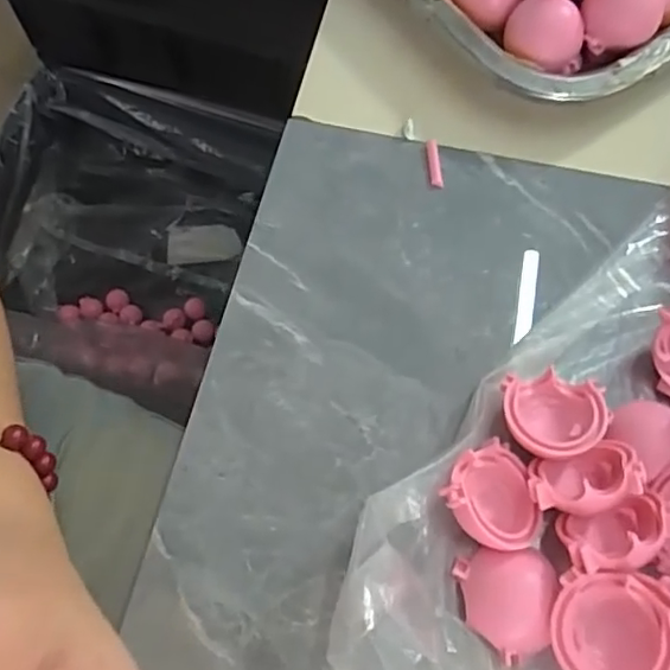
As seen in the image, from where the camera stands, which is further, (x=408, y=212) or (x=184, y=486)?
(x=408, y=212)

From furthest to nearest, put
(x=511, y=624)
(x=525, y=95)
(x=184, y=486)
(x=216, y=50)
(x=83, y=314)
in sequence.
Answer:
1. (x=83, y=314)
2. (x=216, y=50)
3. (x=525, y=95)
4. (x=184, y=486)
5. (x=511, y=624)

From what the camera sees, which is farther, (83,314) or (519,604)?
(83,314)

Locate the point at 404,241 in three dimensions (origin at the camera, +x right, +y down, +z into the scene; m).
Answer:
(0.025, -0.034, 0.240)

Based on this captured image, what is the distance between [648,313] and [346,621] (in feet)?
0.455

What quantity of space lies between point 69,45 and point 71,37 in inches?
0.69

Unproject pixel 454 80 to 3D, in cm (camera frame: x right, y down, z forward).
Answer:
(4.6, -9.7, 25.1)

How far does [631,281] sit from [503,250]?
0.148 ft

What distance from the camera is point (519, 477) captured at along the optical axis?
0.199 meters

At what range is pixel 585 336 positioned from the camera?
0.729 feet

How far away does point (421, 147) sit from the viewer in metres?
0.255

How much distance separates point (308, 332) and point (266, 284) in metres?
0.024

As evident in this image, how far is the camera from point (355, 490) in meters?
0.207

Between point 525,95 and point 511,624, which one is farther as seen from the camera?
point 525,95

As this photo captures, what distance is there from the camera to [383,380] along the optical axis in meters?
0.221

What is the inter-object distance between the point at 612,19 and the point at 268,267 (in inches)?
6.26

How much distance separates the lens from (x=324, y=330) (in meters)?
0.227

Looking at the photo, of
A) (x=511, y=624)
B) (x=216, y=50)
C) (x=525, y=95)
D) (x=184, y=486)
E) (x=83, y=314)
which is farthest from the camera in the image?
(x=83, y=314)

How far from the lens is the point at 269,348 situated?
0.225m

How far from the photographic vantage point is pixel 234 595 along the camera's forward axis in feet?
0.645

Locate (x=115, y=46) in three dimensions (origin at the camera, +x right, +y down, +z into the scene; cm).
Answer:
(-27.8, -36.8, 86.4)

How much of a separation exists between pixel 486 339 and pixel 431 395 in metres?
0.028

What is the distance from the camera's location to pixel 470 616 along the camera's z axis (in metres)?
0.187
